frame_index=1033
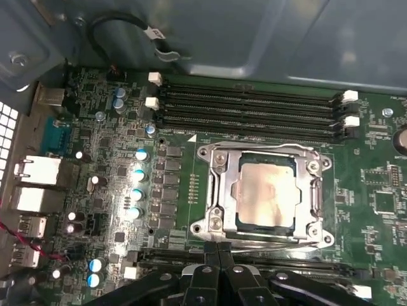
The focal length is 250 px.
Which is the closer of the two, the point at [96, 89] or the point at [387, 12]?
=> point at [387, 12]
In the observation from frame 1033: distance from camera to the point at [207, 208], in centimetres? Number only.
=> 17.9
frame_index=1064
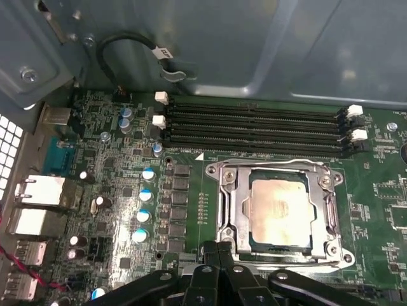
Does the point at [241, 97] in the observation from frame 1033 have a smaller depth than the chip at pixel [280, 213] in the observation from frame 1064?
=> No.
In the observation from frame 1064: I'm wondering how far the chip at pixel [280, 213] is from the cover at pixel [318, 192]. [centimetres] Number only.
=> 3.3
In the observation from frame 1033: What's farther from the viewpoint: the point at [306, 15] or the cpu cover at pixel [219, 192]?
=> cpu cover at pixel [219, 192]
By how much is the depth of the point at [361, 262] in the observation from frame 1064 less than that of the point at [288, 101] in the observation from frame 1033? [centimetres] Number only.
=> 2.9
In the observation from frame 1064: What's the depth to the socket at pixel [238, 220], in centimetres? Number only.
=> 16.9
